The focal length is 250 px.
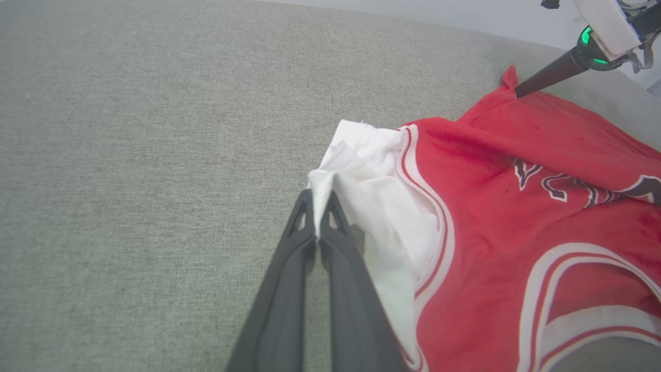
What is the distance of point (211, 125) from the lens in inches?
7.53

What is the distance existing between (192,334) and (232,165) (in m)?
0.10

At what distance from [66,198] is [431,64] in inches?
13.68

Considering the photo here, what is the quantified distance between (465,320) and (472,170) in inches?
4.32

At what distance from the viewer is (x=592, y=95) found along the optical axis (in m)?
0.33

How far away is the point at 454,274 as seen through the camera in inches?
6.06

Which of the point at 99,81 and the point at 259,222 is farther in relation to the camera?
the point at 99,81

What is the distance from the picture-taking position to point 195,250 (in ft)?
0.47

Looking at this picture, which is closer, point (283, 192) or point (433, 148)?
point (283, 192)

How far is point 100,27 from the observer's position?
0.25 meters

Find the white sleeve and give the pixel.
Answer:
[361,171]

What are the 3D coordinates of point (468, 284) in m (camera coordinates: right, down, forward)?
(0.084, 0.065, 0.152)

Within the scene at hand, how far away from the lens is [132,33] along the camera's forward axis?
0.822ft

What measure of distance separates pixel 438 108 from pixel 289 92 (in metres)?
0.14

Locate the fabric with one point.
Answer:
[320,193]

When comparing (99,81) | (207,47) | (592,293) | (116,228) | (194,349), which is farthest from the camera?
(207,47)

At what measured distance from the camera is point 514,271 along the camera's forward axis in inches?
6.35

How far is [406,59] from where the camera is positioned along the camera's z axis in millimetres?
294

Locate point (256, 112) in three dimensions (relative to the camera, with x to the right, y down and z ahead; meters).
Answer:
(-0.059, -0.052, 0.205)
